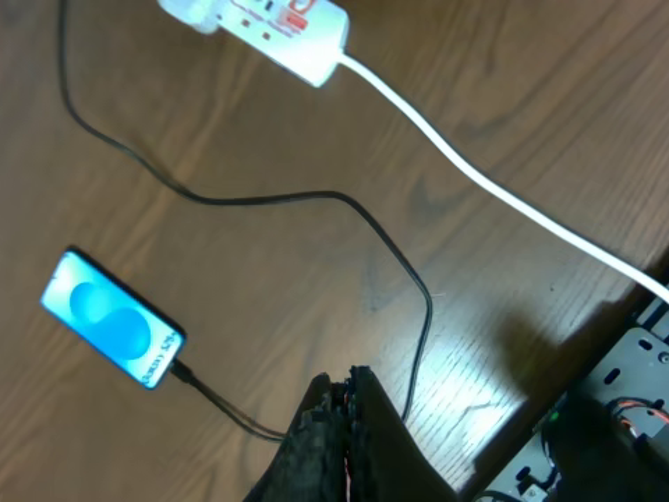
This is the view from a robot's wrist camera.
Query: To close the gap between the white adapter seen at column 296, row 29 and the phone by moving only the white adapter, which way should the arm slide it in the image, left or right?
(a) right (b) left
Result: b
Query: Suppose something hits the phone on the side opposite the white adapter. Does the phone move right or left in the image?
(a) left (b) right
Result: b
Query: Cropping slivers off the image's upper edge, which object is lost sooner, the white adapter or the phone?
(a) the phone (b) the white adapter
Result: b
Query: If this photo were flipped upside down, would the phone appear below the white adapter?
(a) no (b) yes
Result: a
